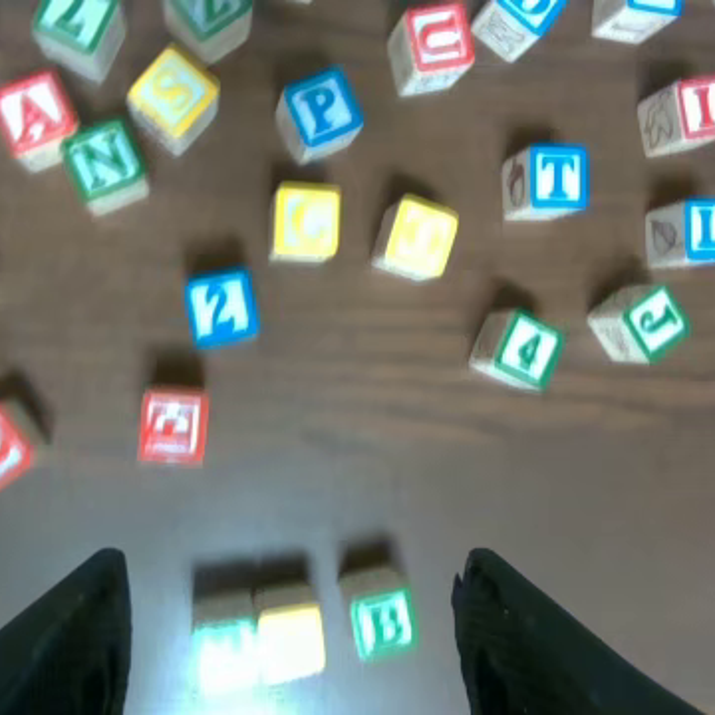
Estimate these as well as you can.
For someone standing behind the camera and facing the same way, is the red-lettered cube at pixel <34, 116> to their left or right of the green block at pixel <384, 618>? -> left
If x increases rightward in the image, is the image x of the green block at pixel <384, 618> minus the image x of the red-lettered cube at pixel <34, 116> negative or positive? -> positive
